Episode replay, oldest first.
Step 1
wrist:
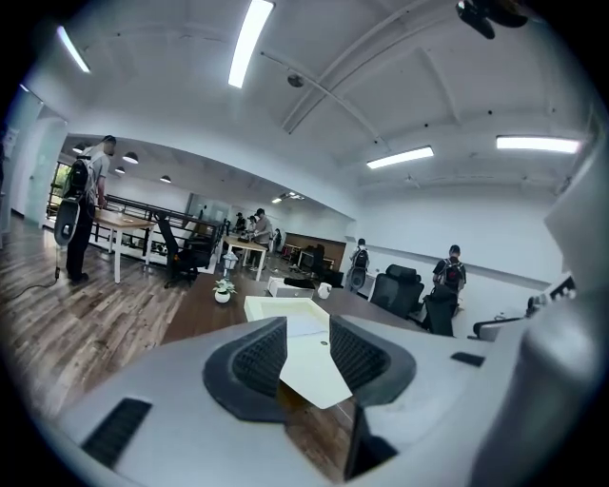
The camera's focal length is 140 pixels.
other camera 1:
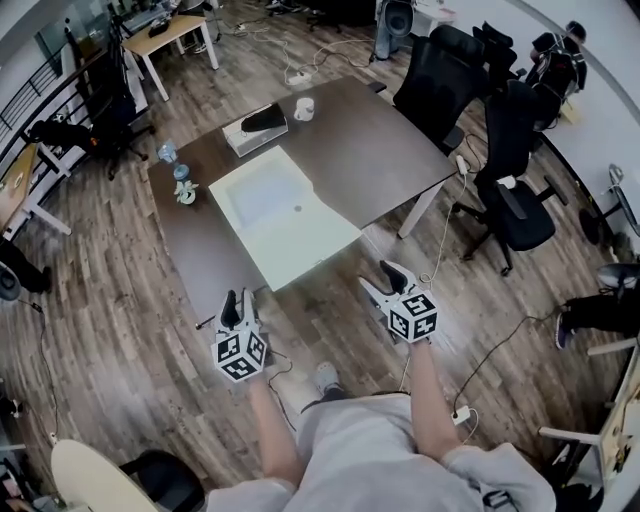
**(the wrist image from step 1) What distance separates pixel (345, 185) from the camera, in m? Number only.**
3.71

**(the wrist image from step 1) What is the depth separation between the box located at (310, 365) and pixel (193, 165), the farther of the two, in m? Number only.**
3.50

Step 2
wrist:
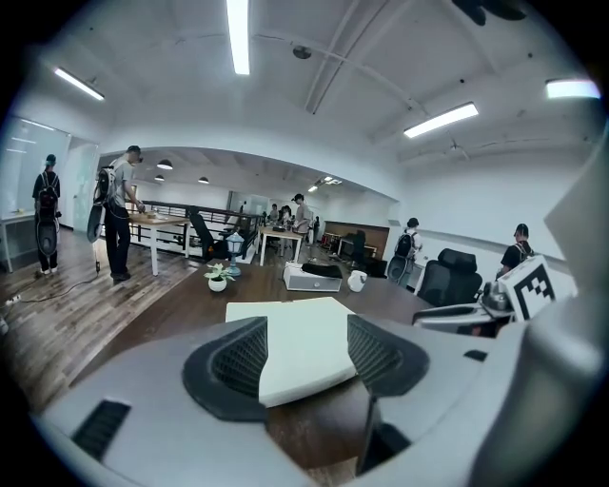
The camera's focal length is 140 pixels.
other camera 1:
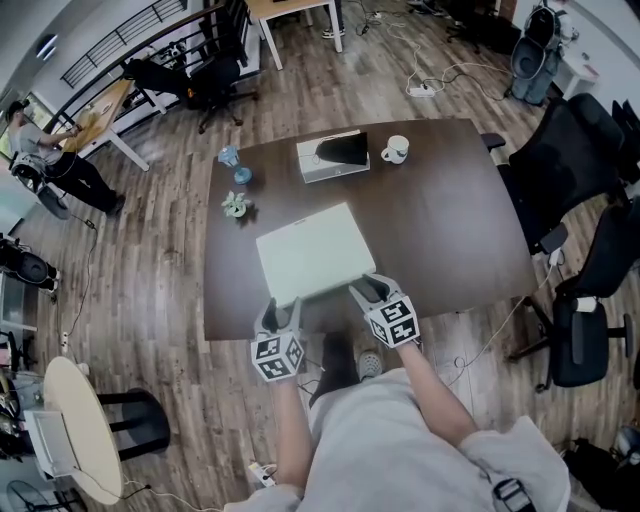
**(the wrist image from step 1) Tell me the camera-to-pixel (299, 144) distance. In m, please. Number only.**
2.90

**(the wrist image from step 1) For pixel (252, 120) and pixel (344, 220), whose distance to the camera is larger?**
pixel (344, 220)

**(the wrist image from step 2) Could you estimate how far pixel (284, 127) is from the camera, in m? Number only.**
2.33

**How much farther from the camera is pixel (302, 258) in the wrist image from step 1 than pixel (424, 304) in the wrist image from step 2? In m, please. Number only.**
4.38

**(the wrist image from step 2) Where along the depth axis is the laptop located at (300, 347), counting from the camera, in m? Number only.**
0.29

